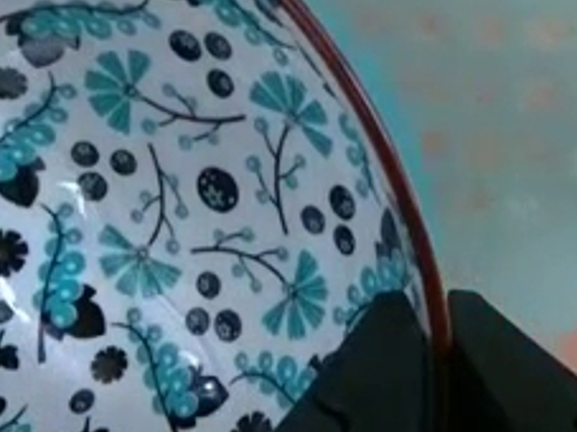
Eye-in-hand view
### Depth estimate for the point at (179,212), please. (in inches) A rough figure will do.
6 inches

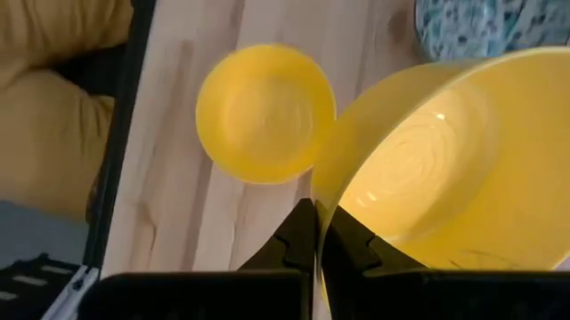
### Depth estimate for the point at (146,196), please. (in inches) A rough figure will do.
12 inches

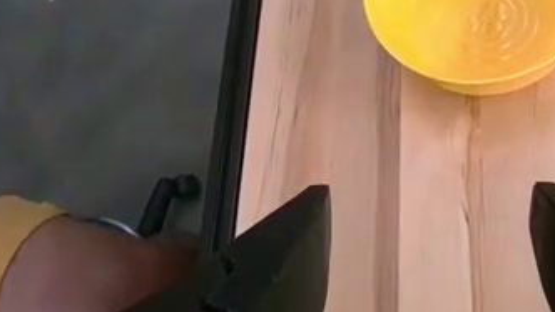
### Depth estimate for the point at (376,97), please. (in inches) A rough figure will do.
12 inches

